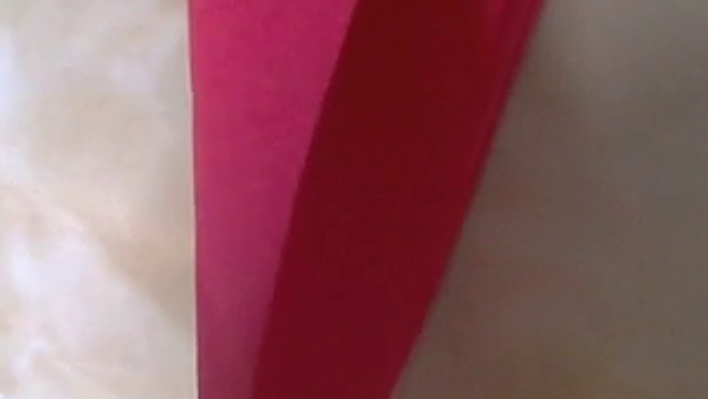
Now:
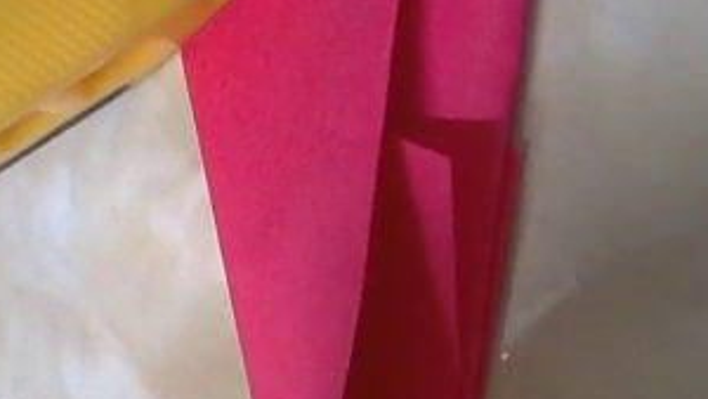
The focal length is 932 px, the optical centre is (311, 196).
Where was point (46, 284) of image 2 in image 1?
out of view
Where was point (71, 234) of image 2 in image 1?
[16, 108]
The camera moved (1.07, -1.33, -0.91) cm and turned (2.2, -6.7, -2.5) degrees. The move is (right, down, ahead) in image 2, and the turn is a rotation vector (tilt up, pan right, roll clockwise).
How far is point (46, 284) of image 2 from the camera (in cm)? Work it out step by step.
Match in image 1: out of view, so can't triangulate
Estimated depth ~ 13.9 cm
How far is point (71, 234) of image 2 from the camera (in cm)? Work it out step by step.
Match in image 1: (16, 108)
Lens distortion: small
Without the rotation = (16, 108) rotated by (-2.2, 6.7, 2.5) degrees = (136, 136)
Disparity in y = 136 - 234 = -98 px
Pixels from centre = 136 - 196 = -60 px
Depth = (focal length * move down - pixels from centre * move ahead) / disparity = (932 * (-1.33) - (-60) * (-0.91)) / (-98) = (-1239.56 - 54.6) / (-98) = -1294.16 / (-98) = 13.2 cm
